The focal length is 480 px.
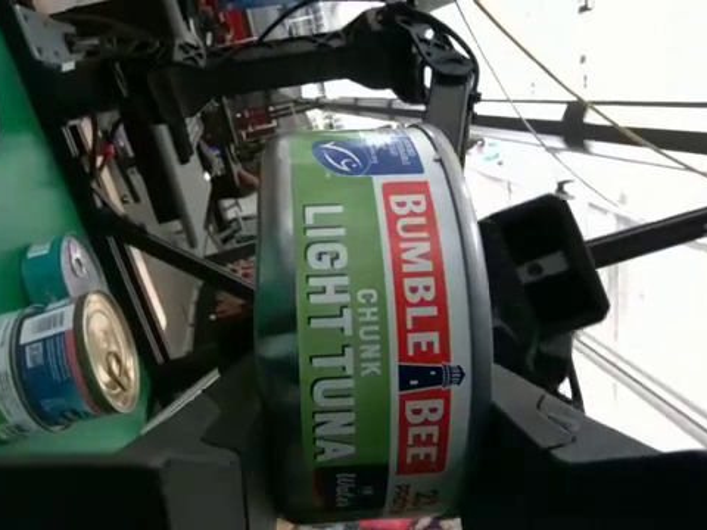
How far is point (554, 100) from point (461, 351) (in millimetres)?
3340

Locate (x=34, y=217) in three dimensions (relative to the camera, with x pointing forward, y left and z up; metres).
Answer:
(0.399, 0.282, 0.042)

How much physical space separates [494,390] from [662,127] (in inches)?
120.56

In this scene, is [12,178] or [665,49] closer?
[12,178]

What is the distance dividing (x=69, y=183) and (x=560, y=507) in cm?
55.4

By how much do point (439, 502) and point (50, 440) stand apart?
0.357 meters

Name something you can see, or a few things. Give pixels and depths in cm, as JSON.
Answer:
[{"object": "tuna tin", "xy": [363, 315], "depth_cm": 7.0}]

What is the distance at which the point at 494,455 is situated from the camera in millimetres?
73

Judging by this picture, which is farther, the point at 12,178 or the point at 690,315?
the point at 690,315

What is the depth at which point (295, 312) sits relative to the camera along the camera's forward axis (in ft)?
0.228

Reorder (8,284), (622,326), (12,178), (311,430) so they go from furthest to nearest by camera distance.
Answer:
1. (622,326)
2. (12,178)
3. (8,284)
4. (311,430)

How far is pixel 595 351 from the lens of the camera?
3.317 metres

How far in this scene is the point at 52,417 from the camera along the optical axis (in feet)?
0.891

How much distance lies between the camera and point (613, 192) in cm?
289.2

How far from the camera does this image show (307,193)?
0.077m

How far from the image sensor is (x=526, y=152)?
10.874 feet

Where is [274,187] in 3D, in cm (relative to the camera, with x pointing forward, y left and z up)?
(7.7, 1.3, 1.3)

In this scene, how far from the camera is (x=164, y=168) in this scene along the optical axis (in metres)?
0.809
